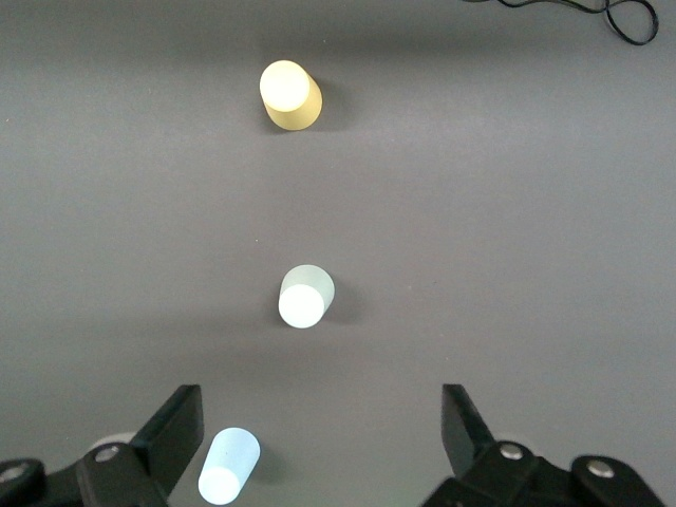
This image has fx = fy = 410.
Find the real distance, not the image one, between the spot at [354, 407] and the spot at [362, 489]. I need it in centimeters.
14.3 cm

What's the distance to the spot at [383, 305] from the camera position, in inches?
23.3 in

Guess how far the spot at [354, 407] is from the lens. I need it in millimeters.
618 mm

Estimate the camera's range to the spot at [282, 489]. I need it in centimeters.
64.3 cm

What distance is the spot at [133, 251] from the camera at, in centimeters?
58.4 cm

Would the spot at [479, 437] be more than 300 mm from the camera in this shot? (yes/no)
no

